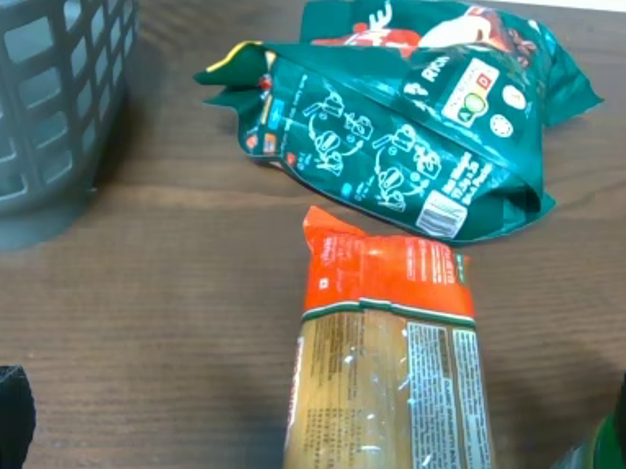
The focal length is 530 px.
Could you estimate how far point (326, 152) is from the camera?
30.7cm

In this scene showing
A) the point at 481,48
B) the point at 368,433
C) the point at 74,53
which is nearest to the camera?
the point at 368,433

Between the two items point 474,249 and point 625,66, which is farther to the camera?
point 625,66

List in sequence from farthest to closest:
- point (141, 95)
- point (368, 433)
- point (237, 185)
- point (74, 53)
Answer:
point (141, 95) → point (237, 185) → point (74, 53) → point (368, 433)

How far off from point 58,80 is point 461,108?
192 mm

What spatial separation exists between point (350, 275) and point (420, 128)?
0.292ft

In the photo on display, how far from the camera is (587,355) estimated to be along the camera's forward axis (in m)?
0.274

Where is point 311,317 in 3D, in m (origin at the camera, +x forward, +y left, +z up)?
(0.246, 0.001, -0.038)

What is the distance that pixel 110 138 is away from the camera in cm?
35.5

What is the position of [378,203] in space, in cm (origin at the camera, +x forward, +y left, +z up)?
(30.5, -3.8, 1.8)

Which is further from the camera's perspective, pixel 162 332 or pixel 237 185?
pixel 237 185

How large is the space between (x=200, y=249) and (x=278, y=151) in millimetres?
75

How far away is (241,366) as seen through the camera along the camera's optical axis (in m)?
0.253

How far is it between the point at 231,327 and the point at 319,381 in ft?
0.215

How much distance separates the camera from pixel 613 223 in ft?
1.136

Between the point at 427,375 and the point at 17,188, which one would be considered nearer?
the point at 427,375

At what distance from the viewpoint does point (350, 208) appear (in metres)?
0.333

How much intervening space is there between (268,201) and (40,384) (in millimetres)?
157

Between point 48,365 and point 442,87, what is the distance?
236mm

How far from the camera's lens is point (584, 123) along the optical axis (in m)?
0.427

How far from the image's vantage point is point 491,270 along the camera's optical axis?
0.308 meters

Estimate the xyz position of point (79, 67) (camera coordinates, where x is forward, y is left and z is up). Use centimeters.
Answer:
(24.7, 10.8, 7.8)

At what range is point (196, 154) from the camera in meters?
0.354
